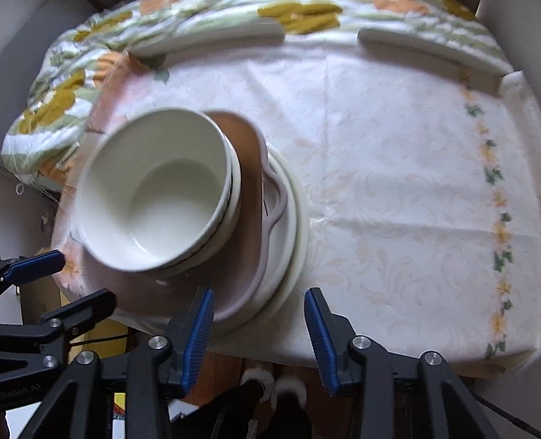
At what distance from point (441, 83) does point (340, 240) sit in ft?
0.90

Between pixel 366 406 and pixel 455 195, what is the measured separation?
0.795ft

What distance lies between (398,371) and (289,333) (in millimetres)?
141

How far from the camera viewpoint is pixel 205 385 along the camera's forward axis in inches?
32.37

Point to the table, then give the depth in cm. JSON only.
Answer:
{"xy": [399, 197], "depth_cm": 21.6}

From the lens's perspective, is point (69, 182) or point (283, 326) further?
point (69, 182)

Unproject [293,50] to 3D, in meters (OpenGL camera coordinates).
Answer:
(0.035, 0.233, -0.287)

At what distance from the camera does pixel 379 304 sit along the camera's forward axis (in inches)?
7.59

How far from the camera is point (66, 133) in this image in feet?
1.70

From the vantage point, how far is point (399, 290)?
0.19 m

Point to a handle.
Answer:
[280, 200]

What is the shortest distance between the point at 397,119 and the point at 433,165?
0.07 m

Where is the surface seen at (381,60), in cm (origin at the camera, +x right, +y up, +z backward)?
(15.3, 21.8, -26.7)

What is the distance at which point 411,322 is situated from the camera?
0.18m

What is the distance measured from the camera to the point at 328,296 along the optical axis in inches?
7.95

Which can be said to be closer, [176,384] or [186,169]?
[176,384]

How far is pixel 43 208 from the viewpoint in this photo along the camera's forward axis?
0.80 metres

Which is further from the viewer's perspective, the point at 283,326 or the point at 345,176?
the point at 345,176

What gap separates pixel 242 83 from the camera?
281 mm
